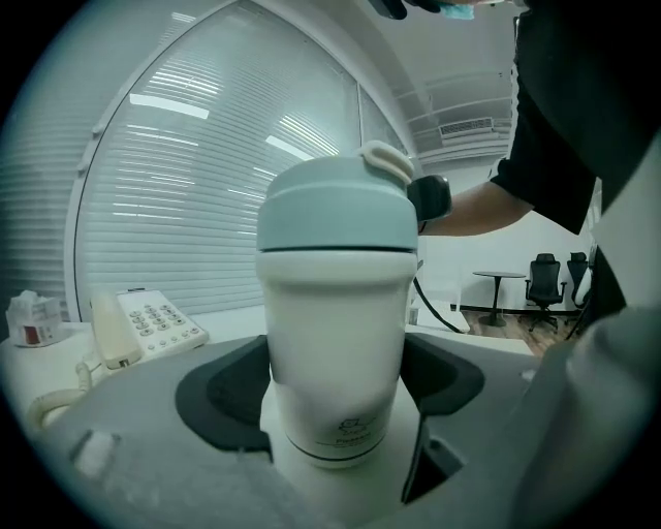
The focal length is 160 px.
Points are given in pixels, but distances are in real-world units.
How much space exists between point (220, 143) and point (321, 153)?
16.74 inches

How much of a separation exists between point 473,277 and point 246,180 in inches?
123.81

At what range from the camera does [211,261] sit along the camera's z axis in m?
0.355

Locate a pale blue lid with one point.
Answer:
[336, 206]

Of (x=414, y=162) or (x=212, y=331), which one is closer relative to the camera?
(x=212, y=331)

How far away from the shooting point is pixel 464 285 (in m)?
2.172

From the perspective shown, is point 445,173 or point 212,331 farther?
point 445,173

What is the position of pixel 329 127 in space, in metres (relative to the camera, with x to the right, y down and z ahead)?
(-0.014, -0.691, 0.646)

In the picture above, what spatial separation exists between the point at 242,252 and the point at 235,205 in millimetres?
140

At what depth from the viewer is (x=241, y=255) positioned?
16.36 inches

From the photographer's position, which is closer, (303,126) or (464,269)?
(303,126)

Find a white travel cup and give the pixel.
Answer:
(334, 340)

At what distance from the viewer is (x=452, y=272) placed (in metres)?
2.245

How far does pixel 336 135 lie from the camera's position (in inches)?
26.96

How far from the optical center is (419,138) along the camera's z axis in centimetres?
227.3

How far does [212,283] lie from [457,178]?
364.7 centimetres

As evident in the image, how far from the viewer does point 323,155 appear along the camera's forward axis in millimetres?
626

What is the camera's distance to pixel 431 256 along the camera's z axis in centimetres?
245.4

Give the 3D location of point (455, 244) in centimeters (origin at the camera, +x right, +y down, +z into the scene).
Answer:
(206.9, -31.4, 221.2)
